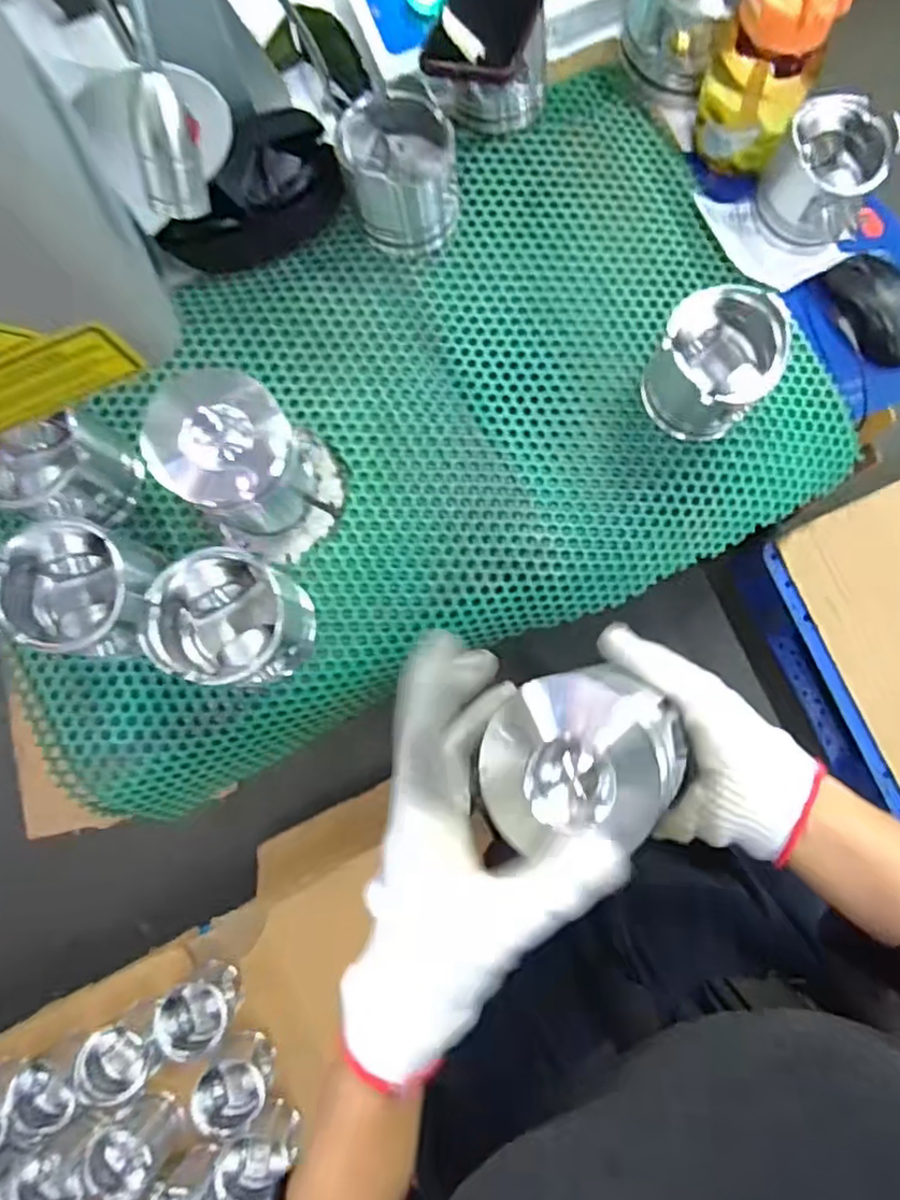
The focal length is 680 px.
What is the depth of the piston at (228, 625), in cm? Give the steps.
Endpoints: (141, 625), (317, 625)
Actual size ≈ 12.7 cm
Apparent size = 317 − 141 = 176 px
Distance from the camera = focal length × actual size ÷ apparent size = 680 × 12.7 ÷ 176 = 49.1 cm
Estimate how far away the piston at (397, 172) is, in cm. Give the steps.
Endpoints: (398, 89), (398, 255)
Actual size ≈ 13.8 cm
Apparent size = 255 − 89 = 166 px
Distance from the camera = focal length × actual size ÷ apparent size = 680 × 13.8 ÷ 166 = 56.5 cm
